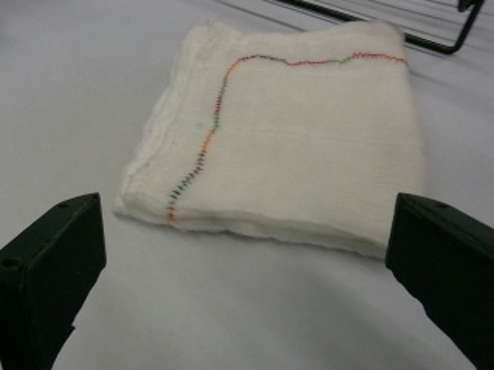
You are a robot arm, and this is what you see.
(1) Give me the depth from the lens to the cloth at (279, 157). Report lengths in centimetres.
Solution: 15.6
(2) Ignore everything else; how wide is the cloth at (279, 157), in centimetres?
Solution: 14.1
